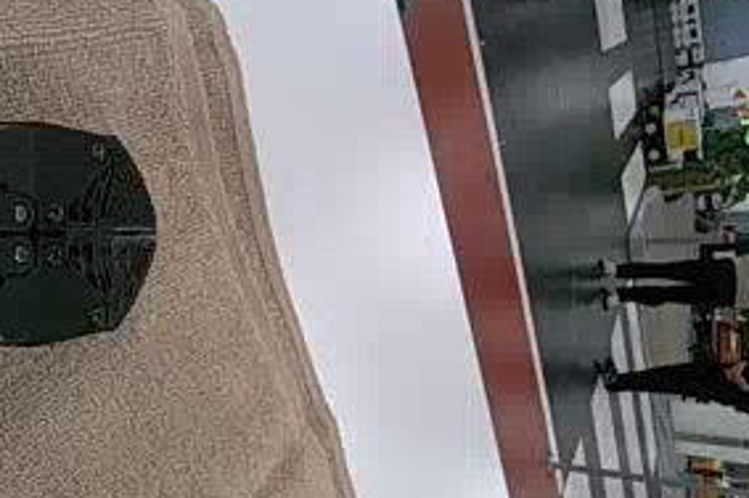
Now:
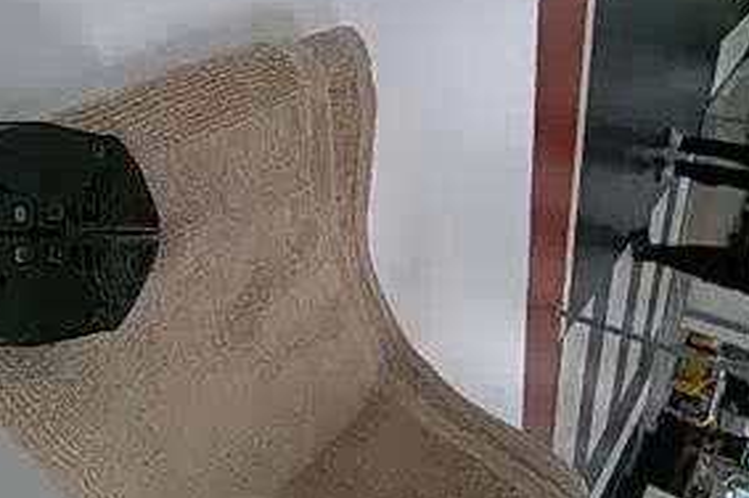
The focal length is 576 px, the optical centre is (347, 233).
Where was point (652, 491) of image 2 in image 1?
out of view
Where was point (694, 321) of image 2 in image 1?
[688, 445]
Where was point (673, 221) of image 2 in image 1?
[633, 346]
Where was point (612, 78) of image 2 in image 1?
[536, 225]
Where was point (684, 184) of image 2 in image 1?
[631, 308]
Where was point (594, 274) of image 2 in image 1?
[574, 415]
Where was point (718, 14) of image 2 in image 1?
[610, 155]
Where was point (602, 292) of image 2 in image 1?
[588, 434]
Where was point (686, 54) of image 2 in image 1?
[592, 192]
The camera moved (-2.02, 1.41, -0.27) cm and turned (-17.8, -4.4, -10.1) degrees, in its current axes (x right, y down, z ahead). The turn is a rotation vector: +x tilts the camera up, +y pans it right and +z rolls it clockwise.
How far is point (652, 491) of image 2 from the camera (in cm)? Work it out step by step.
In image 1: out of view, so can't triangulate
Depth ≈ 736.5 cm
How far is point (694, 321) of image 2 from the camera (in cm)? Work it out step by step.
In image 1: (688, 445)
Lens distortion: small
Without the rotation = (688, 445) rotated by (17.8, 4.4, 10.1) degrees = (694, 320)
Shift in y = 320 - 321 = -1 px, too small to triangulate
Depth ≈ 686.5 cm
